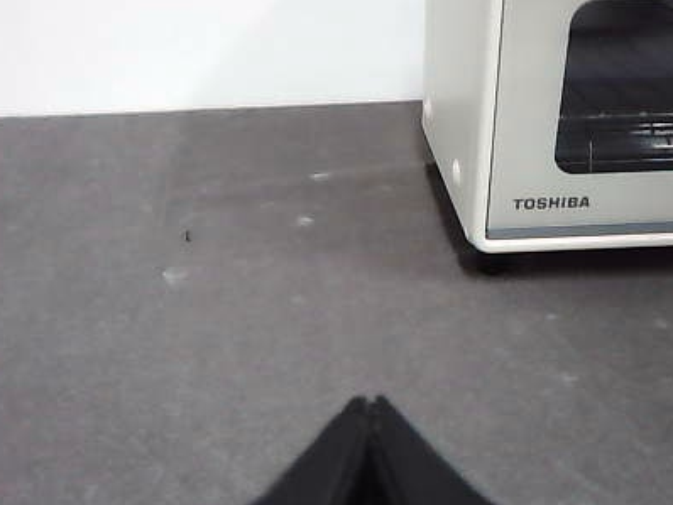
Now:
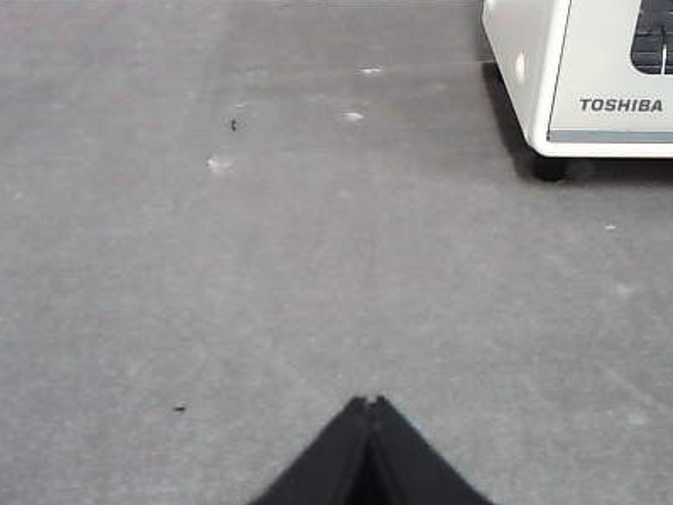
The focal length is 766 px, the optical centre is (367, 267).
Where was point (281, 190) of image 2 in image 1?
[236, 298]
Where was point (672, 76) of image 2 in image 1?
[596, 175]
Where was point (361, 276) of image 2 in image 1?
[315, 380]
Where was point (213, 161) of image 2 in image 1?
[168, 273]
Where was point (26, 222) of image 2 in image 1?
out of view
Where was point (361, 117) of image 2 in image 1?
[311, 221]
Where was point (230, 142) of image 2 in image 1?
[185, 253]
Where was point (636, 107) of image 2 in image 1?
[565, 204]
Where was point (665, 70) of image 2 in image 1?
[591, 166]
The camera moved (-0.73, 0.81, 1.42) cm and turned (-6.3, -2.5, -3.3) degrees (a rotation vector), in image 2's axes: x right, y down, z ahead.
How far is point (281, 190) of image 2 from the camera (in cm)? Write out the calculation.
Same point in image 1: (236, 298)
Lens distortion: small
Without the rotation = (236, 298) rotated by (6.3, 2.5, 3.3) degrees = (271, 207)
Parallax in y = 207 - 190 = 17 px
Pixels from centre = 207 - 267 = -60 px
Depth = (focal length * move down - pixels from centre * move ahead) / parallax = (766 * 0.81 - (-60) * 1.42) / 17 = (620.46 - (-85.2)) / 17 = 705.66 / 17 = 41.5 cm
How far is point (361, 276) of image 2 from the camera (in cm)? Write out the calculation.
Same point in image 1: (315, 380)
Lens distortion: small
Without the rotation = (315, 380) rotated by (6.3, 2.5, 3.3) degrees = (345, 293)
Parallax in y = 293 - 276 = 17 px
Pixels from centre = 293 - 267 = 26 px
Depth = (focal length * move down - pixels from centre * move ahead) / parallax = (766 * 0.81 - 26 * 1.42) / 17 = (620.46 - 36.92) / 17 = 583.54 / 17 = 34.3 cm
